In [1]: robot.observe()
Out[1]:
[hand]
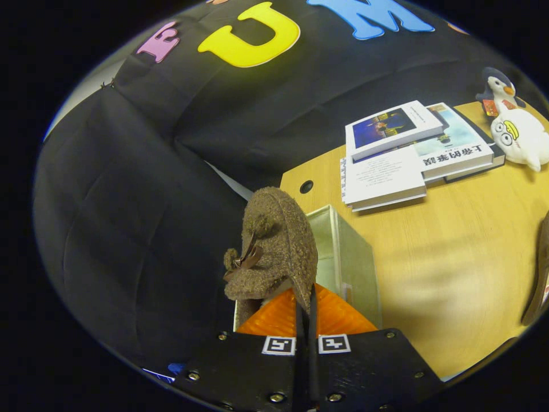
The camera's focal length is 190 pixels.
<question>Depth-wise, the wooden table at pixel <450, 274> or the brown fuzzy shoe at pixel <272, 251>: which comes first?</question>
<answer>brown fuzzy shoe</answer>
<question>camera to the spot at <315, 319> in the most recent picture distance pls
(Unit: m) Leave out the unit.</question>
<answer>0.084</answer>
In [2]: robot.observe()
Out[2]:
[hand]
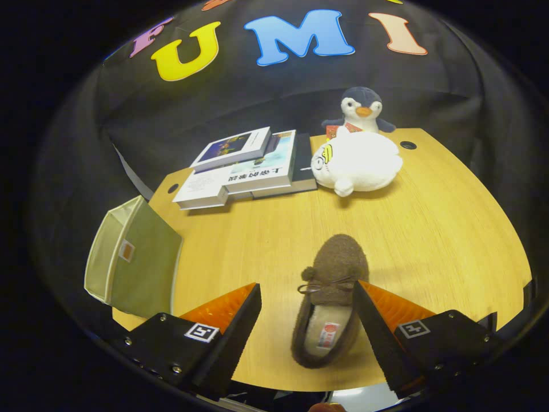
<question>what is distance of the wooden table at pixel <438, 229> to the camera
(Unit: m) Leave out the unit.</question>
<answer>0.243</answer>
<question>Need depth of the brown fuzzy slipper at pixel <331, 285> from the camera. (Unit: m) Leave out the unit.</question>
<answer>0.195</answer>
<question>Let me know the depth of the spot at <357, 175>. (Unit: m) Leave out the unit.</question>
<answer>0.324</answer>
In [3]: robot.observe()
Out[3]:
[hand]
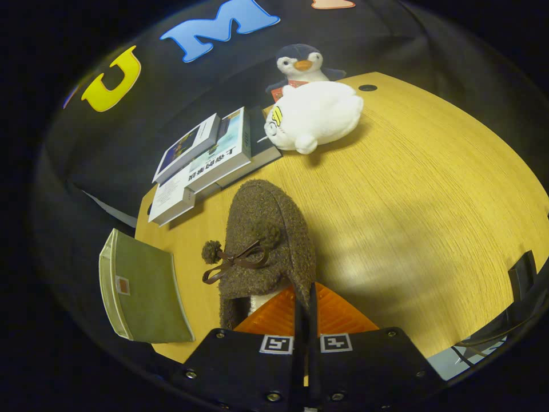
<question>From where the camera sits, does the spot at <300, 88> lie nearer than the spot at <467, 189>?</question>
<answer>no</answer>
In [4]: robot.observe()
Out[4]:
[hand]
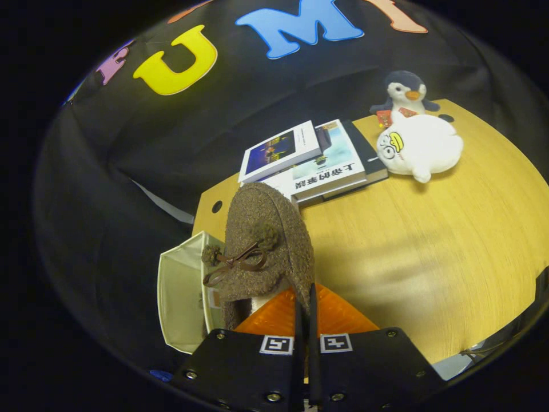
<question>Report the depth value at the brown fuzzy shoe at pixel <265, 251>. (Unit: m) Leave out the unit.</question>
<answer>0.144</answer>
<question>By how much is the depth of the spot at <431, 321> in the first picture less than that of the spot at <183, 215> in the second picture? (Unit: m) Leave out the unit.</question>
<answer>0.365</answer>
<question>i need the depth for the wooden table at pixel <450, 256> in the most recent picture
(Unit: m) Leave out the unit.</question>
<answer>0.198</answer>
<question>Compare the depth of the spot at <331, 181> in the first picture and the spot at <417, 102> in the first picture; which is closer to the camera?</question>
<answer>spot at <417, 102> in the first picture</answer>
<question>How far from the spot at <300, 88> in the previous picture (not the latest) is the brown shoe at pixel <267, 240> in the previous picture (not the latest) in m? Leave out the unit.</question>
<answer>0.327</answer>
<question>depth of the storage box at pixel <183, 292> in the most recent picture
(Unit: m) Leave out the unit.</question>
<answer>0.381</answer>
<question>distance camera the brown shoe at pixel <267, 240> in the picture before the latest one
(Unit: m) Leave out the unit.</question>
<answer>0.143</answer>
